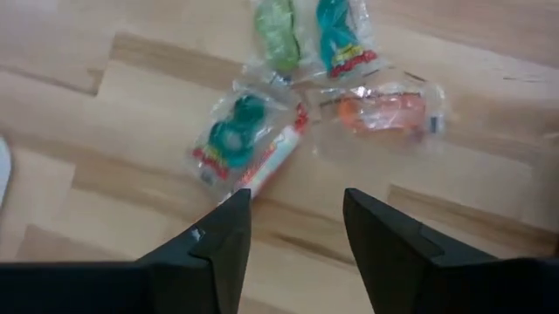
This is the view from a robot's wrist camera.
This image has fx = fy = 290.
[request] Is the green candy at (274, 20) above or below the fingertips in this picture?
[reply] Above
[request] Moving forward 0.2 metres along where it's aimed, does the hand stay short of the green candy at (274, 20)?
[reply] No
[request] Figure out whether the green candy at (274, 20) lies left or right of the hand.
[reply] left
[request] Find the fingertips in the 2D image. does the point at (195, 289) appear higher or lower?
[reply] Lower
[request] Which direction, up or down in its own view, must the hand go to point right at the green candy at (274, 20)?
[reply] up
